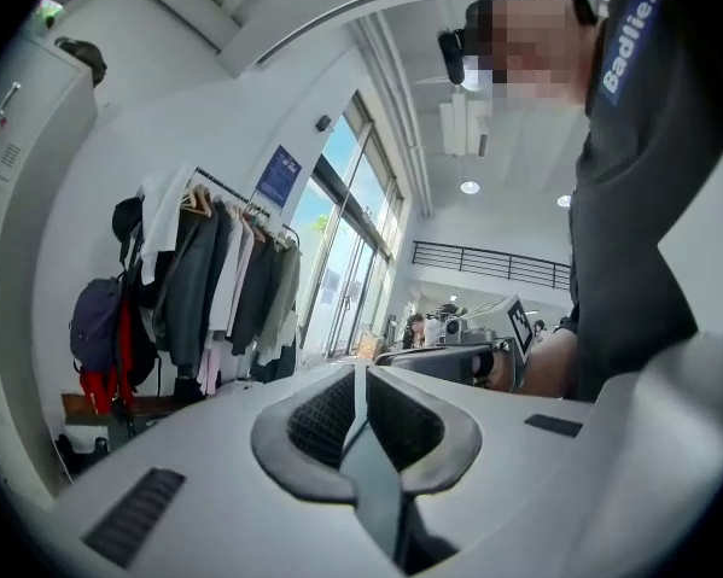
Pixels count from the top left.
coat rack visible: 1.
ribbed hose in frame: 0.
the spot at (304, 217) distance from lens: 2.16 m.
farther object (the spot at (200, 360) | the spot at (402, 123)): The spot at (402, 123).
